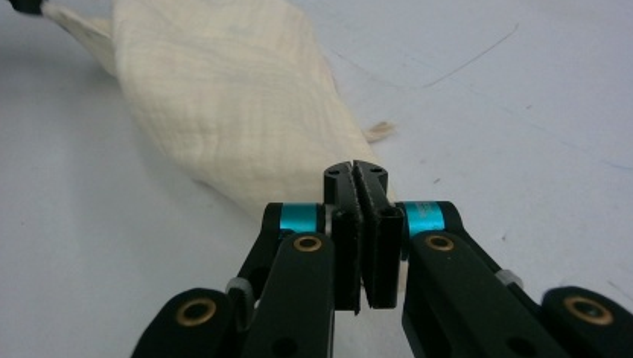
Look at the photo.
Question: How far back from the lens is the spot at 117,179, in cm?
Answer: 19.4 centimeters

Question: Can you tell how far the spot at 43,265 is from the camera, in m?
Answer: 0.163 meters

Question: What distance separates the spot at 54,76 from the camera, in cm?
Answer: 26.6 centimeters

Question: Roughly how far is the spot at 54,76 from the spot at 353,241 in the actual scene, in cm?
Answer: 30.5 centimeters

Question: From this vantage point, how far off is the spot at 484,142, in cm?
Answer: 19.3 centimeters

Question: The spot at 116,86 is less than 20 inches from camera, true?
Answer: yes

